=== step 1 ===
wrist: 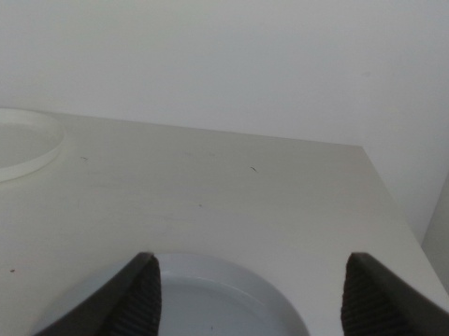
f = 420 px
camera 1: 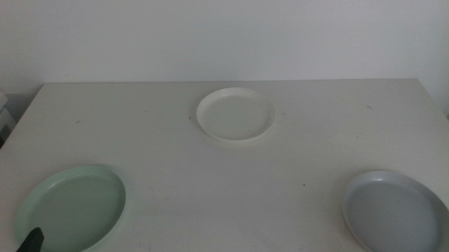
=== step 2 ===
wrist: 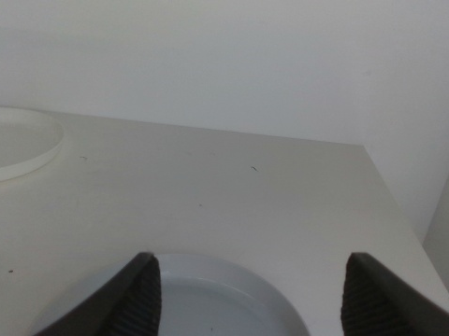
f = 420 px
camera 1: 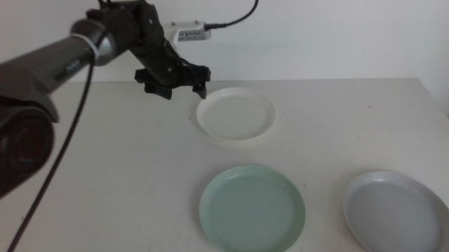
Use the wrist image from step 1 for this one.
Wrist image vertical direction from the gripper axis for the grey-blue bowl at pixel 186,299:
down
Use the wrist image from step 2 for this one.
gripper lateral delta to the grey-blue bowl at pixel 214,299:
0.023 m left
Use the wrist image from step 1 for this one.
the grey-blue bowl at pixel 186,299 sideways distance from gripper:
0.043 m left
